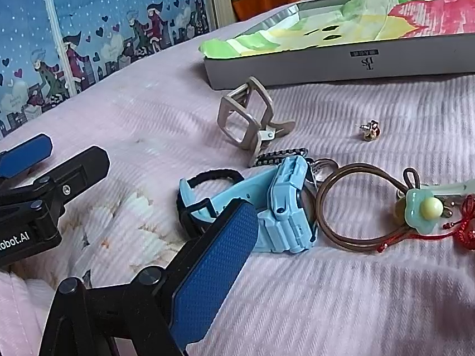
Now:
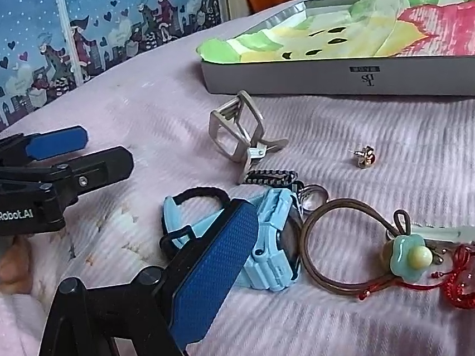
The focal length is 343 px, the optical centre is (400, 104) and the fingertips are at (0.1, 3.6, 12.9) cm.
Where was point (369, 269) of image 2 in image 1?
[383, 227]
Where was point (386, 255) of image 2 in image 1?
[399, 211]
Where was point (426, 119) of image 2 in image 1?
[424, 95]
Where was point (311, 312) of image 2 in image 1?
[333, 266]
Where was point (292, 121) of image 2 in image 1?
[297, 107]
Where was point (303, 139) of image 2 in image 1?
[309, 122]
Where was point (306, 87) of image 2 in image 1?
[308, 76]
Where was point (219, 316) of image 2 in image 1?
[240, 280]
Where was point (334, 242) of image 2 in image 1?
[347, 207]
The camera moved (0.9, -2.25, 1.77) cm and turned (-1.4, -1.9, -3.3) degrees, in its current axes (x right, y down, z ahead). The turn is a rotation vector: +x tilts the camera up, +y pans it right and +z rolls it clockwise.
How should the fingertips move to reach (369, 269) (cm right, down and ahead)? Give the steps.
In image 1: (383, 227)
Lens distortion: too large to triangulate
Estimated depth ≈ 15.5 cm
Right of the camera ≈ -1.5 cm
Down from the camera ≈ 8.1 cm
Offset = (right, down, depth) - fingertips = (-1.5, 8.1, 15.5) - (0.1, 3.6, 12.9) = (-1.6, 4.5, 2.6) cm
Would the fingertips close on that exact spot? no
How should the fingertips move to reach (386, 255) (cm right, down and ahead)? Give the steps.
In image 1: (399, 211)
Lens distortion: too large to triangulate
Estimated depth ≈ 15.7 cm
Right of the camera ≈ -0.7 cm
Down from the camera ≈ 7.4 cm
Offset = (right, down, depth) - fingertips = (-0.7, 7.4, 15.7) - (0.1, 3.6, 12.9) = (-0.8, 3.8, 2.8) cm
Would the fingertips close on that exact spot? no
